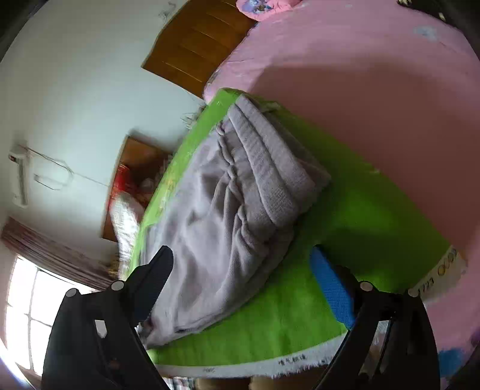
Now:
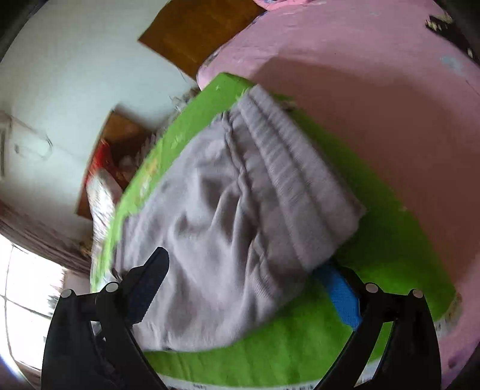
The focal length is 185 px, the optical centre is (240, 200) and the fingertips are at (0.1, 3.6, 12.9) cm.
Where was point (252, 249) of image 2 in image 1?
[237, 217]
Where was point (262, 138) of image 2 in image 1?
[244, 135]
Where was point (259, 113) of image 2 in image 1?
[242, 117]
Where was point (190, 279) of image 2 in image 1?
[198, 262]
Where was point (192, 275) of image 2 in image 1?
[199, 258]
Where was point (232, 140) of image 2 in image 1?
[223, 142]
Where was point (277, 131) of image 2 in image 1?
[255, 128]
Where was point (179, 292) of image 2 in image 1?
[189, 277]
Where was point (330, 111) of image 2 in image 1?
[316, 107]
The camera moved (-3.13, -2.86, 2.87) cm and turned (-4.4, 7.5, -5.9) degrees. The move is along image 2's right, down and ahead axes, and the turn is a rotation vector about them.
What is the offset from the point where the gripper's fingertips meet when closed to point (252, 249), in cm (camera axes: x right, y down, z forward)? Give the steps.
Match in image 1: (237, 217)
Lens distortion: small
With the camera's turn undone = (237, 217) rotated by (4.4, -7.5, 5.9) degrees = (212, 201)
Shift in y = 201 - 249 = -48 px
Pixels from centre = 201 - 200 = 1 px
Depth = (focal length * move down - pixels from centre * move ahead) / shift = (185 * (-2.86) - 1 * 2.87) / (-48) = (-529.1 - 2.87) / (-48) = -531.97 / (-48) = 11.1 cm
Right of the camera: about 0.7 cm
Down from the camera: about 3.1 cm
Offset = (right, down, depth) - fingertips = (0.7, 3.1, 11.1) - (0.1, 3.6, 12.9) = (0.6, -0.5, -1.8) cm
Between the fingers? maybe
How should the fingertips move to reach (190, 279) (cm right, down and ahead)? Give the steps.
Match in image 1: (198, 262)
Lens distortion: too large to triangulate
Estimated depth: about 15.9 cm
Right of the camera: about -4.8 cm
Down from the camera: about 7.5 cm
Offset = (right, down, depth) - fingertips = (-4.8, 7.5, 15.9) - (0.1, 3.6, 12.9) = (-4.9, 3.9, 3.0) cm
Between the fingers? no
